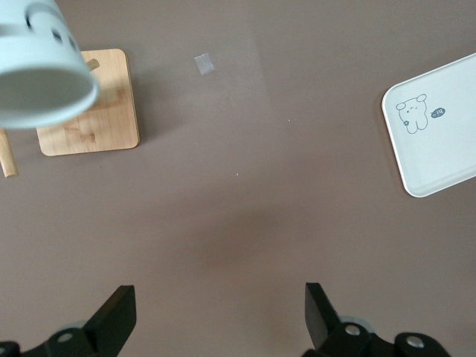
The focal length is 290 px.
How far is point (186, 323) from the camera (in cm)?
56.1
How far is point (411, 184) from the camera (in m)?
0.544
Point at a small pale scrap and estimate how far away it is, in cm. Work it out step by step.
Position in the image: (204, 61)
Edges: (201, 55), (208, 72)
Size in pixels = √((208 - 201)² + (72 - 55)²) = 18 px
Real size ≈ 2.9 cm
Distance from the camera = focal length × real size / size in pixels = 290 × 2.9 / 18 = 46.7 cm
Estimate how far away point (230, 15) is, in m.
0.472
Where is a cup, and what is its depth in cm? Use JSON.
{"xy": [48, 85], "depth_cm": 24.1}
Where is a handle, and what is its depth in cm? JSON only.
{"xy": [9, 165], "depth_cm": 25.4}
